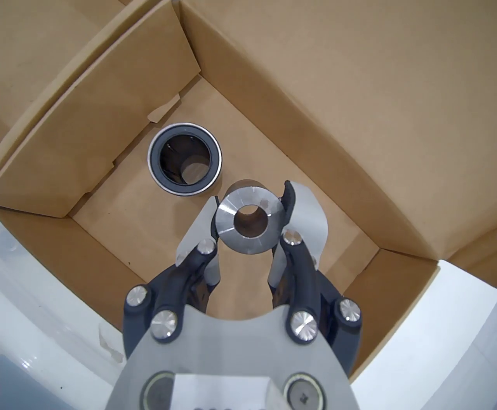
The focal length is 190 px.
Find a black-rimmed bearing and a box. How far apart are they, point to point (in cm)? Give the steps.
Black-rimmed bearing: at (154, 160), depth ≈ 12.8 cm
Box: at (311, 97), depth ≈ 13.1 cm
Offset in the image plane ≈ 12.0 cm
Depth offset = 13.1 − 12.8 = 0.3 cm
Straight-line distance = √(offset in the image plane² + depth offset²) = √(12.0² + 0.3²) = 12.0 cm
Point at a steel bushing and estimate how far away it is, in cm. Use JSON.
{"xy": [226, 217], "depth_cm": 10.5}
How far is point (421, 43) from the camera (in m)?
0.10
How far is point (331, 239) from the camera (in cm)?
21.1
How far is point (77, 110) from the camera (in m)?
0.13
